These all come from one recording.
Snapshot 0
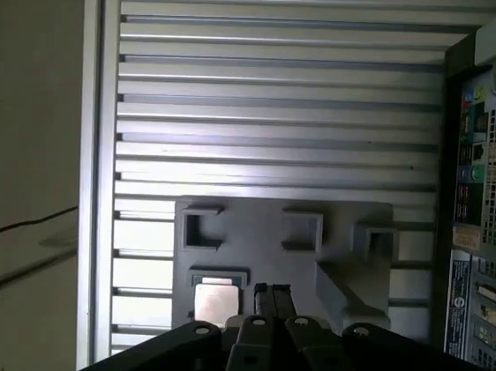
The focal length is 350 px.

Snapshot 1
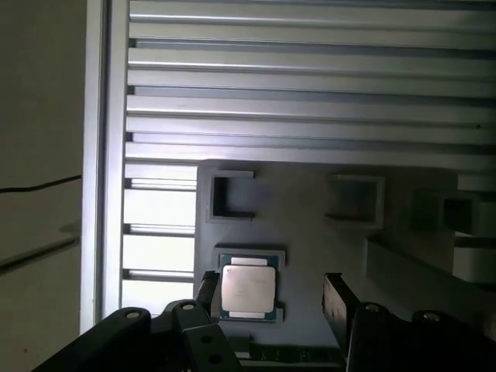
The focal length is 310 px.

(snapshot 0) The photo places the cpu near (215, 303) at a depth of 33.3 cm.
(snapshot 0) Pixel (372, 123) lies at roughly 35.1 cm from the camera.
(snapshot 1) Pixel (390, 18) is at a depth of 25.5 cm.
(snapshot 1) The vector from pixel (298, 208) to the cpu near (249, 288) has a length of 7.6 cm.
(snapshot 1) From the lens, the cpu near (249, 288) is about 24.2 cm away.
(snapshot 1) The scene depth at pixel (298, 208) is 25.5 cm.
